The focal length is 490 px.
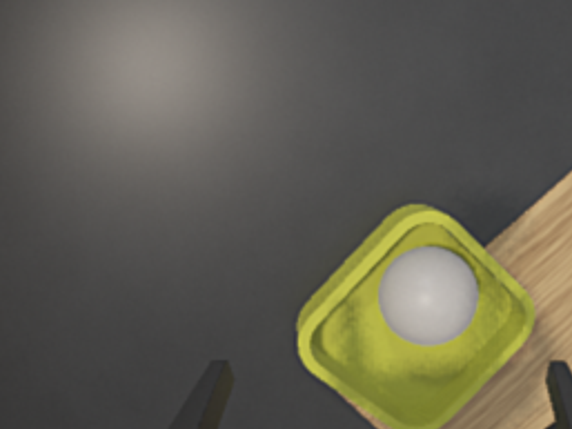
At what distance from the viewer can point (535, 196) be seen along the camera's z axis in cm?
28.9

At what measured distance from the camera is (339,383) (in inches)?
11.08

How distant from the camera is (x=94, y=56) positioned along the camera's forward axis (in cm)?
27.9

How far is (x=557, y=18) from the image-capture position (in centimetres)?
26.8
